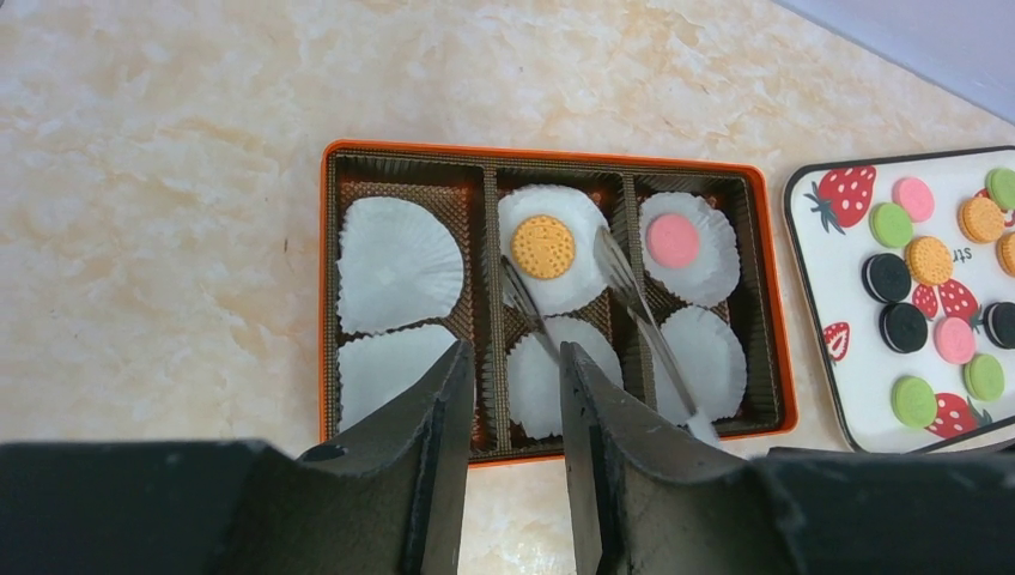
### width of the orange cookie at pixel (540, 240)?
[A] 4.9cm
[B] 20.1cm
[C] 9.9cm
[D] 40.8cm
[A]

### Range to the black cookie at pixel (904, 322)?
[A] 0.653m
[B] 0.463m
[B]

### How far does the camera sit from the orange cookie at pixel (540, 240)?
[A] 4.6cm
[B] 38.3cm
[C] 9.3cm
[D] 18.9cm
[B]

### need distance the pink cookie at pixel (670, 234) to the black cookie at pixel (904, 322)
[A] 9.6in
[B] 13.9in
[A]

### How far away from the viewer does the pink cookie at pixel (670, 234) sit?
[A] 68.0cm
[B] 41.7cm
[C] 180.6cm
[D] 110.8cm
[B]

